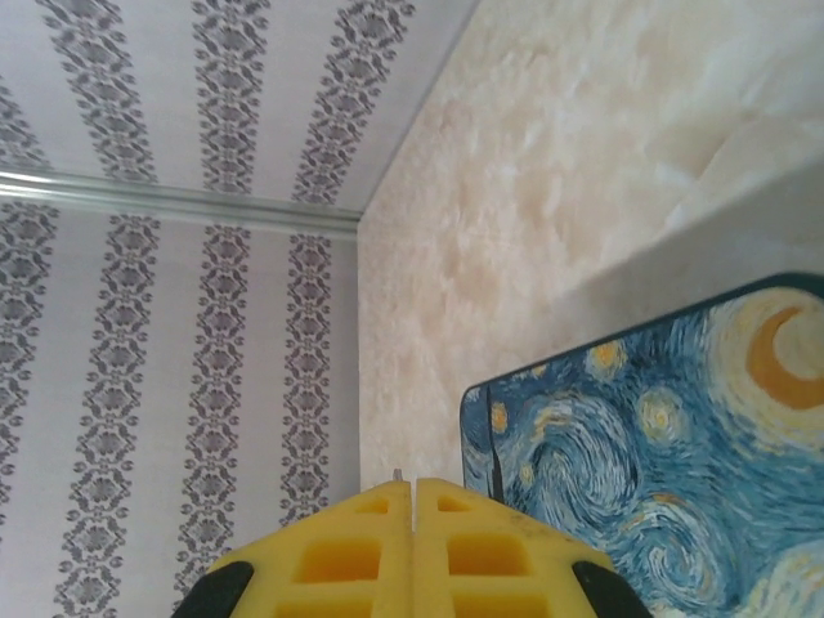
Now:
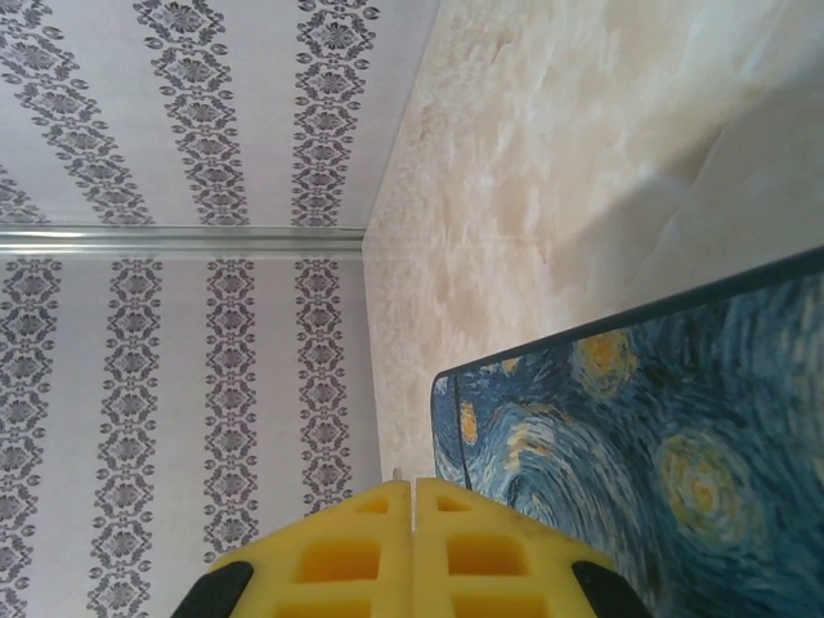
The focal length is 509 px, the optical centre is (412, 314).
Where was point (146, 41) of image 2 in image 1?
[193, 5]
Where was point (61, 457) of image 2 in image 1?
[45, 401]
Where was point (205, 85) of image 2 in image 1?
[239, 54]
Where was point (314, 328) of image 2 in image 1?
[304, 301]
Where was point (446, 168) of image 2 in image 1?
[466, 157]
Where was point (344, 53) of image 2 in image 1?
[375, 42]
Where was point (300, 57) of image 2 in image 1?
[334, 40]
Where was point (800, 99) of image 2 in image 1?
[783, 124]
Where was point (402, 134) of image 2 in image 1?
[419, 124]
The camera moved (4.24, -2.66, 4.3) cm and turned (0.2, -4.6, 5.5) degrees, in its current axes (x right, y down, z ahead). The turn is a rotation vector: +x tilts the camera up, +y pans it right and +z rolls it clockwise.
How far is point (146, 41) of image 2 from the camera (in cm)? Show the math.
In image 1: (193, 5)
Lens distortion: small
Corrected for the turn = (193, 5) rotated by (-0.2, 4.6, -5.5) degrees = (213, 37)
Disparity in x = 213 − 146 = 67 px
Pixels from centre = 213 − 412 = -199 px
Depth = (focal length × move right − pixels from centre × move ahead) ÷ disparity = (509 × 4.24 − (-199) × 4.3) ÷ 67 = (2158.16 − (-855.7)) ÷ 67 = 3013.86 ÷ 67 = 45.0 cm
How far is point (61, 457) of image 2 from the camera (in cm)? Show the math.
In image 1: (45, 401)
Lens distortion: small
Corrected for the turn = (45, 401) rotated by (-0.2, 4.6, -5.5) degrees = (113, 429)
Disparity in x = 113 − 61 = 52 px
Pixels from centre = 113 − 412 = -299 px
Depth = (focal length × move right − pixels from centre × move ahead) ÷ disparity = (509 × 4.24 − (-299) × 4.3) ÷ 52 = (2158.16 − (-1285.7)) ÷ 52 = 3443.86 ÷ 52 = 66.2 cm
